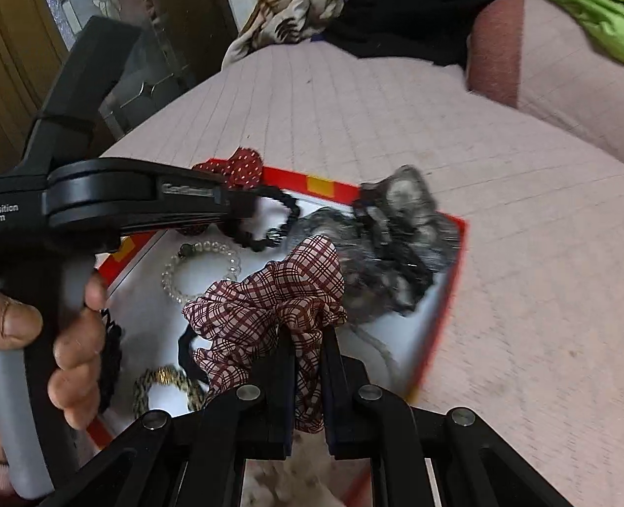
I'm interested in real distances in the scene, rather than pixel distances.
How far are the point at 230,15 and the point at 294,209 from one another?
41.38 inches

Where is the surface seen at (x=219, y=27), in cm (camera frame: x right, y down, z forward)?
(-32.9, -82.2, 83.9)

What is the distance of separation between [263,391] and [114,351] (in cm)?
17.7

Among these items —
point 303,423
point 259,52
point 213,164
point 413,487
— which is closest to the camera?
point 413,487

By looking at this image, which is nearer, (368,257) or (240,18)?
(368,257)

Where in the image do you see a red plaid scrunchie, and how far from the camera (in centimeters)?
(268, 303), 12.2 centimeters

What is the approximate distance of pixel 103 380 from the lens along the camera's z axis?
163 millimetres

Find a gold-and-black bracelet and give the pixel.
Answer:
(166, 379)

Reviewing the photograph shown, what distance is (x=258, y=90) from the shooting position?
0.475 metres

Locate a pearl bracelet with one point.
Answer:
(201, 271)

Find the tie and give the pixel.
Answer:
(280, 217)

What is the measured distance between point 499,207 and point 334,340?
22.8cm

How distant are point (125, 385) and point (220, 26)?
115.3 centimetres

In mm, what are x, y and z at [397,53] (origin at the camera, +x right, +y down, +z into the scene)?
(165, -378, 465)

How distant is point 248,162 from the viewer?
26.3 centimetres

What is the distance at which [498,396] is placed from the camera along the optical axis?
0.492 ft

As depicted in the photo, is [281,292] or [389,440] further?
[281,292]

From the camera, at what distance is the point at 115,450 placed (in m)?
0.049

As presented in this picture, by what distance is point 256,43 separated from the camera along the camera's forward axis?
646 millimetres

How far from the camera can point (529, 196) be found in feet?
0.806

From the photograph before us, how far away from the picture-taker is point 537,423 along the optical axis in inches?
5.16

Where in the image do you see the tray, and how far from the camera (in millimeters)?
[447,288], 180 millimeters
